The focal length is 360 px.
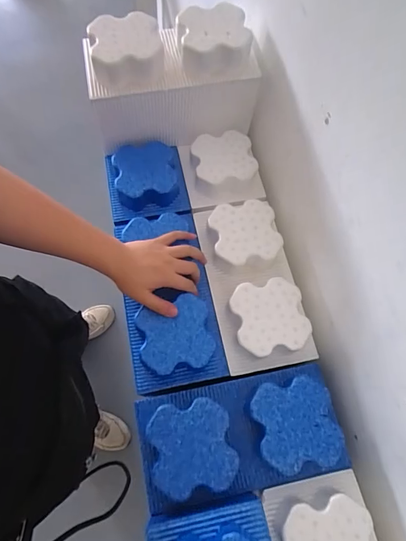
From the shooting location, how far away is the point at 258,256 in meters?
0.619

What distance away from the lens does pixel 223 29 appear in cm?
59.1

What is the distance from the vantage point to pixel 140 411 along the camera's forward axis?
1.875ft

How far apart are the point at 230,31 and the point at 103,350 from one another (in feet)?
3.992

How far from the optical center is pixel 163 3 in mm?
1689

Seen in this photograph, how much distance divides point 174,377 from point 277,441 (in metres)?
0.175

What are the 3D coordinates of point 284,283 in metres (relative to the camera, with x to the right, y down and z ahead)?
(0.130, 0.021, 0.604)

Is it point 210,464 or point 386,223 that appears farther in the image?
point 210,464

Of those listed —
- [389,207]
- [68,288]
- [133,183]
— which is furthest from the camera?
[68,288]

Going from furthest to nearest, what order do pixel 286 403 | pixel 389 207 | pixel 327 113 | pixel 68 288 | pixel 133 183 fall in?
pixel 68 288
pixel 133 183
pixel 286 403
pixel 327 113
pixel 389 207

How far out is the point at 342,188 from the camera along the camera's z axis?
1.625ft

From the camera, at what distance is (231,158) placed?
69.1cm

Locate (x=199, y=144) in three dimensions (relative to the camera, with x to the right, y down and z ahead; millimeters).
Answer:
(-7, -245, 694)

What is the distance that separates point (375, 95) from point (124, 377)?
51.13 inches

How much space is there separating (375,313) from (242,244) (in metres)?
0.227

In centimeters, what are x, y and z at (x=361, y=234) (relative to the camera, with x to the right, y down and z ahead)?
(20.0, -4.7, 47.7)

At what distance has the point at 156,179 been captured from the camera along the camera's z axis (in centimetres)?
65.8

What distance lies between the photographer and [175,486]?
0.496 m

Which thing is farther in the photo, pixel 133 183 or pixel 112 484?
pixel 112 484

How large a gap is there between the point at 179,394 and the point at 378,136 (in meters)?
0.449

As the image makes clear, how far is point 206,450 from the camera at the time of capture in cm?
51.2

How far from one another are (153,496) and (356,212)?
48.3 cm

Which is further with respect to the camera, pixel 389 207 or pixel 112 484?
pixel 112 484
